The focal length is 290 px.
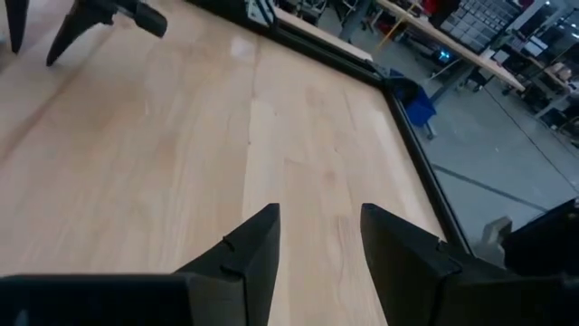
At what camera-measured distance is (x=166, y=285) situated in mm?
35

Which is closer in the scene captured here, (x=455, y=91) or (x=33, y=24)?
(x=33, y=24)

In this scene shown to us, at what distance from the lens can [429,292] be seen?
6.3cm

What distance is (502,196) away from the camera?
2.701 meters

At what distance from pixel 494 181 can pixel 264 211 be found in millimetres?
3405

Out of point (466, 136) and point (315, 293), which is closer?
point (315, 293)

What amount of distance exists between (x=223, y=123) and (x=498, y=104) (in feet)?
19.898

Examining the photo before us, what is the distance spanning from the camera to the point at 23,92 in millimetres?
260

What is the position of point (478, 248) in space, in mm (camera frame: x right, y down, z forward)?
(1181, 524, 1827)

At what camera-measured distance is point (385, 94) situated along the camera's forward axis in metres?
0.653

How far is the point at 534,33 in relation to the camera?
475.7cm

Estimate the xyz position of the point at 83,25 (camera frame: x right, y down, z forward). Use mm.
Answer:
(-202, -136, 284)

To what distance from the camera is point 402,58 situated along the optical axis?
145.92 inches

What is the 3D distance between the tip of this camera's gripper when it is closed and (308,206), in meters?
0.226

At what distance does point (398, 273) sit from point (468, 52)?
9.018 ft

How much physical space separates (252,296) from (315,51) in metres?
0.594

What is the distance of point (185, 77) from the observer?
0.378 meters

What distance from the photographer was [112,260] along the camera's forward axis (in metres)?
0.210

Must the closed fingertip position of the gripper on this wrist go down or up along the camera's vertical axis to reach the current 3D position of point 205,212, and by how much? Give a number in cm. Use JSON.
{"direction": "down", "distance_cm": 2.5}

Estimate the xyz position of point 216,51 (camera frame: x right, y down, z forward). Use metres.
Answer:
(-0.115, -0.177, 0.453)

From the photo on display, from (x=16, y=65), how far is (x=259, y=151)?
0.248 m

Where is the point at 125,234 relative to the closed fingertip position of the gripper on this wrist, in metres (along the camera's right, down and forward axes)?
(-0.139, 0.035, 0.116)

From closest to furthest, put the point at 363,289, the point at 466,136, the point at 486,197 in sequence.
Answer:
the point at 363,289 < the point at 486,197 < the point at 466,136

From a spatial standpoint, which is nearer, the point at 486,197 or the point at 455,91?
the point at 486,197

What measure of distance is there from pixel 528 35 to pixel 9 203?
21.495 feet

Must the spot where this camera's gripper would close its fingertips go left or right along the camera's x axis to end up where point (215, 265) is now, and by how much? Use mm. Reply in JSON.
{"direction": "left", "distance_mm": 26}

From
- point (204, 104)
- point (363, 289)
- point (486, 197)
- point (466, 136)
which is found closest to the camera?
point (363, 289)
